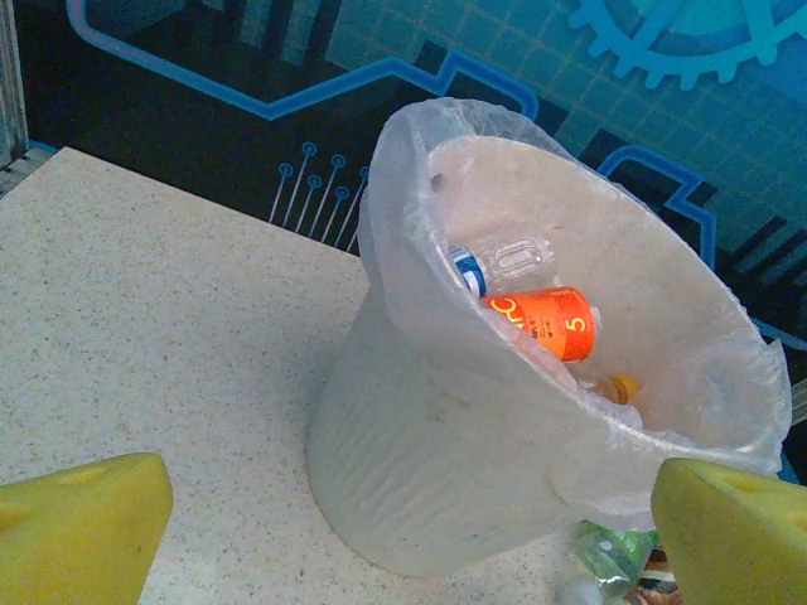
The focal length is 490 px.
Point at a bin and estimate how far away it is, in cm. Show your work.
Position in the image: (429, 479)
Endpoints: (357, 317), (787, 421)
Span in pixels = √((787 − 357)² + (421 − 317)²) = 442 px
True span ≈ 25.9 cm
Distance from the camera = focal length × true span / span in pixels = 490 × 25.9 / 442 = 28.7 cm
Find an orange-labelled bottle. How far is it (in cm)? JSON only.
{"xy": [545, 323], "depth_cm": 33.7}
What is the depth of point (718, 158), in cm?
55.5
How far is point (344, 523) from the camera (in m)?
0.407
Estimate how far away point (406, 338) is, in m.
0.258
